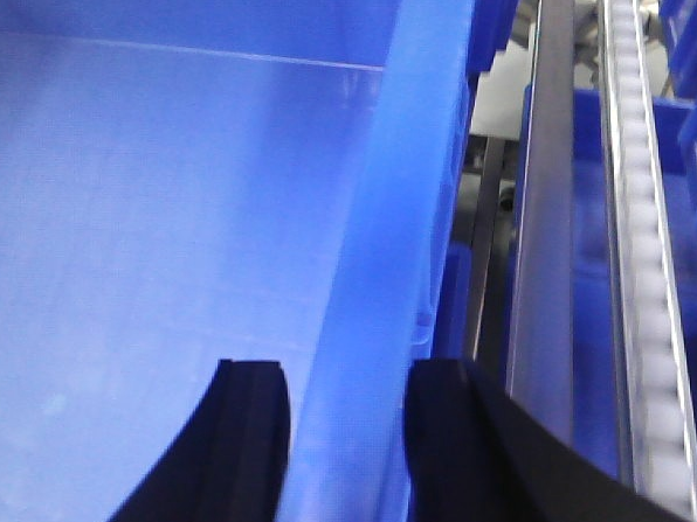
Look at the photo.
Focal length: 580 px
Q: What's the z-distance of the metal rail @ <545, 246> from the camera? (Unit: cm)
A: 40.3cm
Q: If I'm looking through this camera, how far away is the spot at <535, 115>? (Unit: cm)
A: 49.7cm
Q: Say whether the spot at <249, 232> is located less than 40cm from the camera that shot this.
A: yes
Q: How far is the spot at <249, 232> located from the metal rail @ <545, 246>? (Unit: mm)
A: 223mm
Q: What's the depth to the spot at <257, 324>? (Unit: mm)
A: 259mm
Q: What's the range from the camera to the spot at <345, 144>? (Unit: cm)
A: 31.1cm
